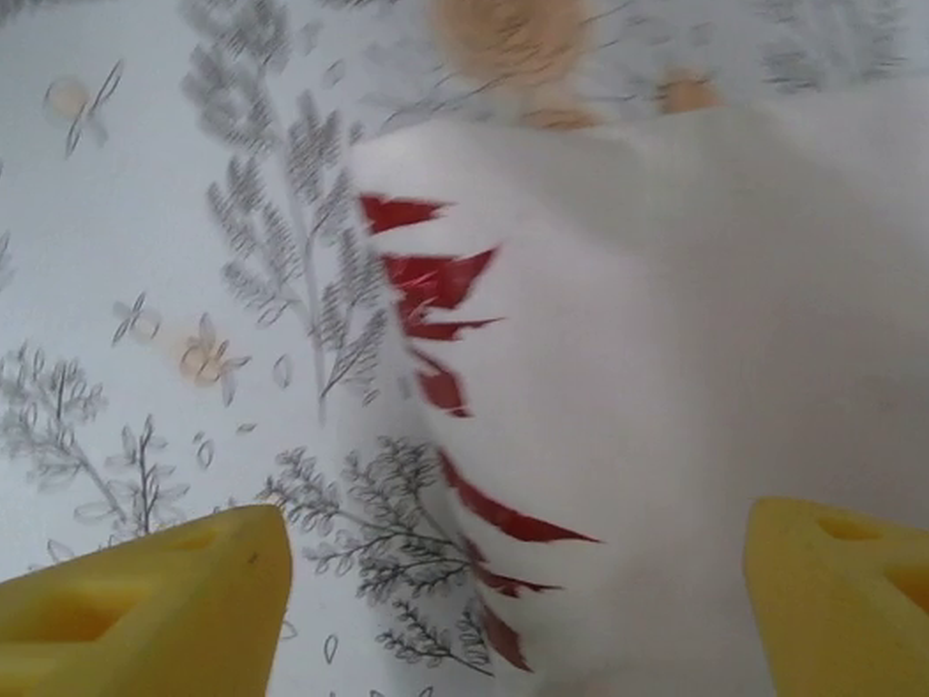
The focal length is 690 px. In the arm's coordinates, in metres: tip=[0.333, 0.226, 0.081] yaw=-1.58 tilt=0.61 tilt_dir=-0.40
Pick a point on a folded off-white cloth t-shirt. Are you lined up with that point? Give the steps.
Folded off-white cloth t-shirt: pixel (788, 309)
Going straight down, the gripper lands at: (460, 482)
Offset right in the picture ≈ 0.086 m
Offset up in the picture ≈ 0.035 m
Picture right, in the arm's axes = (cos(yaw), sin(yaw)) = (cos(-1.58), sin(-1.58)) = (-0.009, -1.000)
Picture up, in the arm's axes = (-sin(yaw), cos(yaw)) = (1.000, -0.009)
Move = offset right × picture right + offset up × picture up = 0.086 × (-0.009, -1.000) + 0.035 × (1.000, -0.009) = (0.034, -0.086) m
Goal = tip + move = (0.333, 0.226) + (0.034, -0.086) = (0.367, 0.140) m
Length of the move = √(0.034² + (-0.086)²) = 0.092 m
Lined up (within 0.02 m)? 0.092 ≥ 0.02, so no
